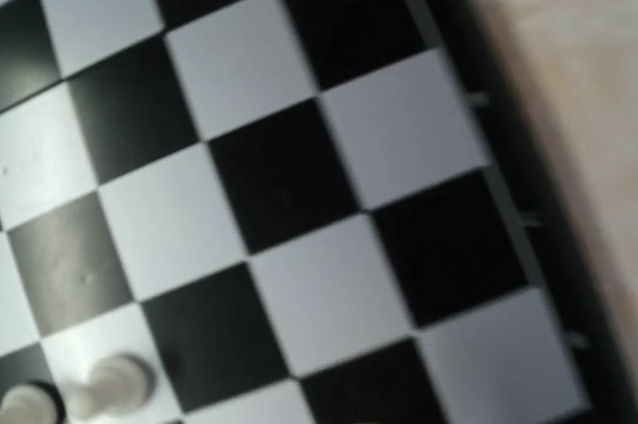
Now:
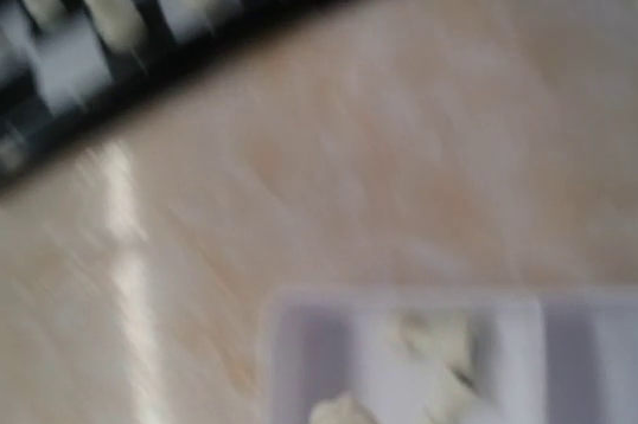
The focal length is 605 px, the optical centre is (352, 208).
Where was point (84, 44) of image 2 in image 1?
out of view
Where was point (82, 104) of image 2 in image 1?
out of view
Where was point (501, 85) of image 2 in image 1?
out of view
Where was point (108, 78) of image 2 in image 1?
out of view
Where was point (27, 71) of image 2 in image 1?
out of view
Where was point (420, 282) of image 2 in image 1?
out of view
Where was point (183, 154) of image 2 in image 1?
out of view
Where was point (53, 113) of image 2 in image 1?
out of view
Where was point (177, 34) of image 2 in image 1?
out of view
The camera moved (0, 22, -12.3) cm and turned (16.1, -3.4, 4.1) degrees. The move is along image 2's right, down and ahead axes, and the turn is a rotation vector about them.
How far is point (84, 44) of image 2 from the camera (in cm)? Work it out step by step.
Match in image 1: out of view, so can't triangulate
Depth by eye ≈ 24.6 cm
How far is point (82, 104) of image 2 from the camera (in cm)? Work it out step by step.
Match in image 1: out of view, so can't triangulate
Depth by eye ≈ 23.8 cm
